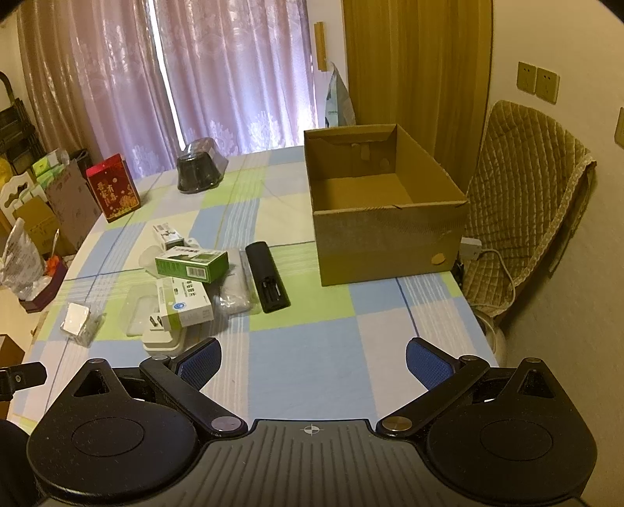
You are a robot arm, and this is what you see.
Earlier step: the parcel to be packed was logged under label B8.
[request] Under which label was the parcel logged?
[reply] Label B8
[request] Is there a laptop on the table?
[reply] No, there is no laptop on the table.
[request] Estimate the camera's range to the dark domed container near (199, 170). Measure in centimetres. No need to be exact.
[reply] The distance between the camera and the dark domed container near (199, 170) comes out to 67 centimetres.
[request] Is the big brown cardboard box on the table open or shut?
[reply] Open
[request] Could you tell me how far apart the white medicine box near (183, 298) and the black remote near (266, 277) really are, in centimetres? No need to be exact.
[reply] The white medicine box near (183, 298) and the black remote near (266, 277) sit about 13 centimetres from each other.
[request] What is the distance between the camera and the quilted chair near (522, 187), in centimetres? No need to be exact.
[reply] The distance between the camera and the quilted chair near (522, 187) comes out to 63 centimetres.
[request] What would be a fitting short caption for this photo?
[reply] Robot gripper facing a cluttered table
